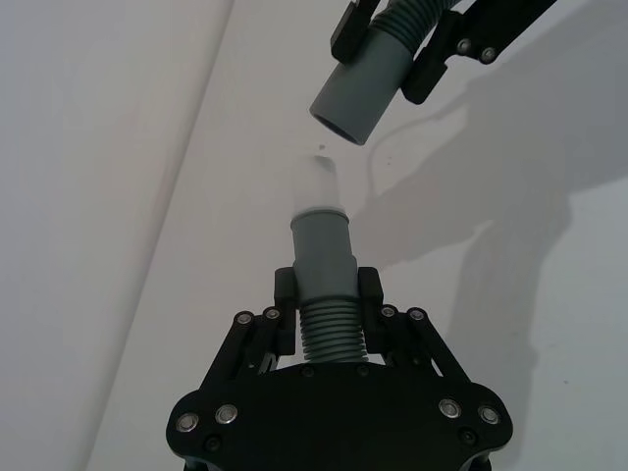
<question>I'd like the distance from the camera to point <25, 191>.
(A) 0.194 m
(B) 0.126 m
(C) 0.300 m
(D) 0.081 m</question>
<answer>C</answer>
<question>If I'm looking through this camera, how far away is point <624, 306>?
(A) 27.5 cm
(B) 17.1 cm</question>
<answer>B</answer>
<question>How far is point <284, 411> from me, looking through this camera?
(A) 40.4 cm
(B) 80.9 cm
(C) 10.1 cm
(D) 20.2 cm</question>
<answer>C</answer>
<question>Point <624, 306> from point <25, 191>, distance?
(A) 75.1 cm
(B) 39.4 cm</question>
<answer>B</answer>
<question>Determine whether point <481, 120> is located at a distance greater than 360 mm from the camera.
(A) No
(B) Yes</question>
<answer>A</answer>
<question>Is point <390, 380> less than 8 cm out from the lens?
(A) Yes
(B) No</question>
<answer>B</answer>
